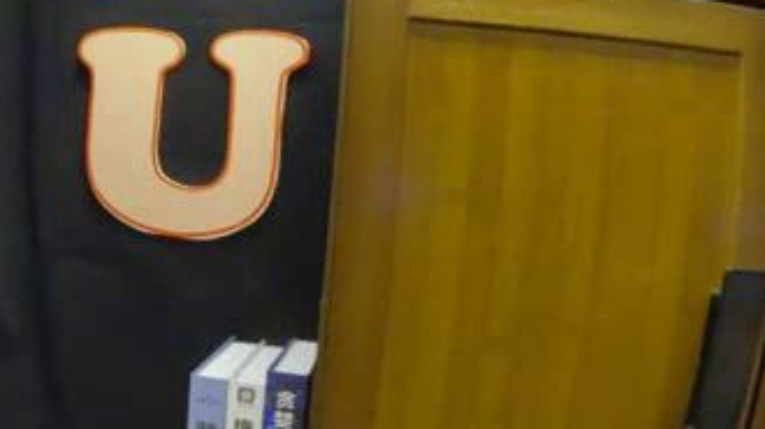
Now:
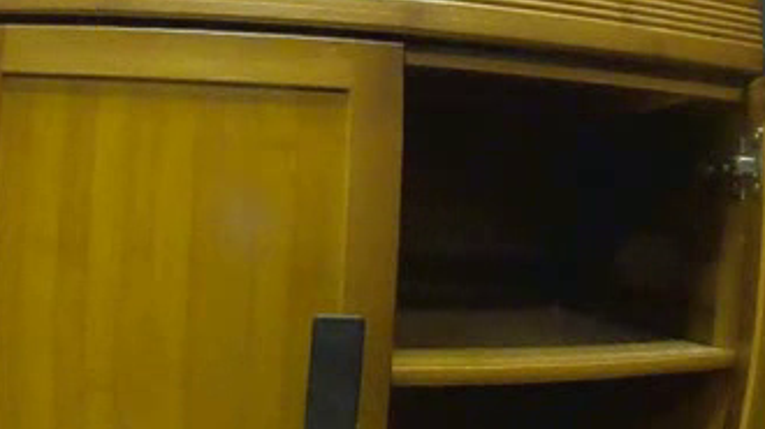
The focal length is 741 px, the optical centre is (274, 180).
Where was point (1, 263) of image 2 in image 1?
[407, 215]
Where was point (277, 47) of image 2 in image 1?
[679, 9]
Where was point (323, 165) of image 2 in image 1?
[719, 127]
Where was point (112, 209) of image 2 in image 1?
[525, 165]
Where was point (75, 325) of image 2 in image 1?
[478, 286]
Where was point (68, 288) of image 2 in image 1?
[475, 247]
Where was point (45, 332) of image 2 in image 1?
[445, 293]
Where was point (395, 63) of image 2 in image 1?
out of view
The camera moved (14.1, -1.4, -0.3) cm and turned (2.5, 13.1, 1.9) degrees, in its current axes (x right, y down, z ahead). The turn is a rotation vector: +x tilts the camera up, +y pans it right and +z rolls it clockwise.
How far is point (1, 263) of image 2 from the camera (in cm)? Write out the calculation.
Match in image 1: (407, 215)
Lens distortion: too large to triangulate
Depth by eye ≈ 41.6 cm
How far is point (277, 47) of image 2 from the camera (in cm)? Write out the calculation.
Match in image 1: (679, 9)
Lens distortion: too large to triangulate
Depth by eye ≈ 43.4 cm
